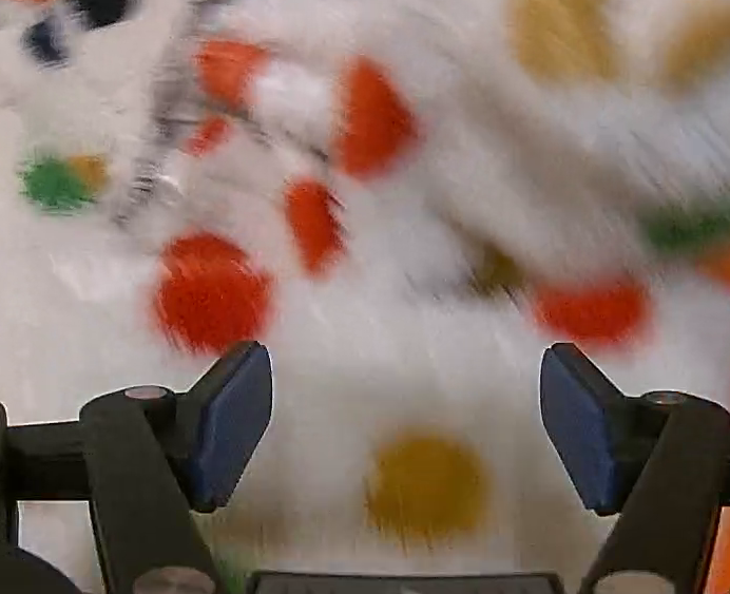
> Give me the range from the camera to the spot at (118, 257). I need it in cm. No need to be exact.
25 cm
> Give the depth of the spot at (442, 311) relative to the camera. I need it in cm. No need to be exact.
23 cm
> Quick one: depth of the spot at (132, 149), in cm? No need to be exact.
30 cm
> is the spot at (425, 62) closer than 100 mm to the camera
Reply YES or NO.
NO
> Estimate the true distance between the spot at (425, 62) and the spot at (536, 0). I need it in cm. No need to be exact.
4 cm
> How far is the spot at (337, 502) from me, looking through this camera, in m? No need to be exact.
0.21 m
